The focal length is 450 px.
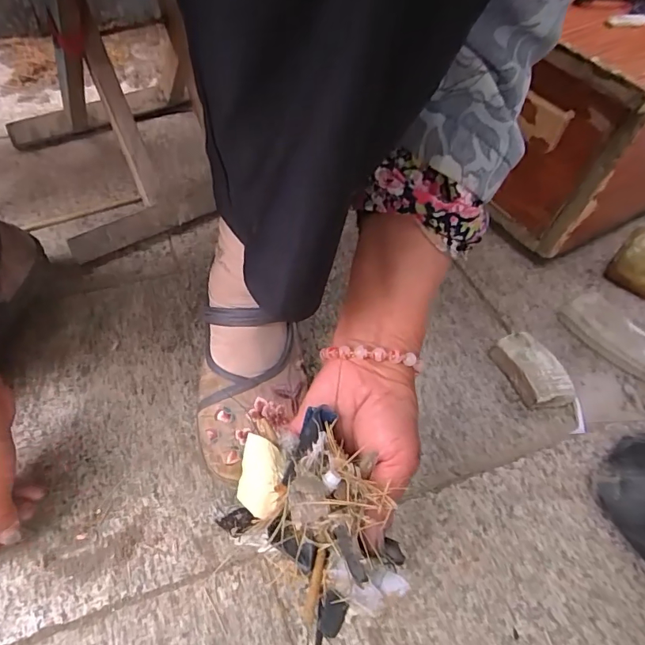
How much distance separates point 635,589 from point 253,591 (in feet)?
0.923

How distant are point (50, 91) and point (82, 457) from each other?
0.585m

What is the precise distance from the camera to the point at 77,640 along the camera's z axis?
0.275 metres

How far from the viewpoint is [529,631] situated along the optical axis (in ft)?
1.032

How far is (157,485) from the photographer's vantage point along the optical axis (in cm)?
34.4

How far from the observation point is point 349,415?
0.278 metres

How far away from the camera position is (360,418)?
10.73 inches

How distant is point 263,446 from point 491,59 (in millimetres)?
238

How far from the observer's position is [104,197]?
54.8 cm

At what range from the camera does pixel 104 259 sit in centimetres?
48.1

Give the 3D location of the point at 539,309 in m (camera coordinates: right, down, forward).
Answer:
(0.235, -0.011, 0.522)

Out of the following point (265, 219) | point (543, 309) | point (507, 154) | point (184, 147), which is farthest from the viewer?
point (184, 147)

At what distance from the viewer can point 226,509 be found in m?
0.341

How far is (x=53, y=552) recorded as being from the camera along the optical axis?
0.303m

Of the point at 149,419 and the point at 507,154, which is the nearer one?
the point at 507,154

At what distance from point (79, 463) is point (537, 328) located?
0.473m

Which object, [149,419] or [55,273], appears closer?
[149,419]

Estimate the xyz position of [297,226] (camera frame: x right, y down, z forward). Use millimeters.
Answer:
(-12, -43, 208)

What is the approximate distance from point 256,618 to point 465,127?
1.099 ft

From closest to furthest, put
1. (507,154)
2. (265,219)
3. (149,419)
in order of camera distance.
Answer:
(265,219) < (507,154) < (149,419)

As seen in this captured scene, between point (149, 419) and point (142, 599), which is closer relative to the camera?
point (142, 599)

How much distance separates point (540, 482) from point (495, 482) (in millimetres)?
40

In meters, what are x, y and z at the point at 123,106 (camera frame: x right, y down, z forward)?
(-0.207, -0.222, 0.469)
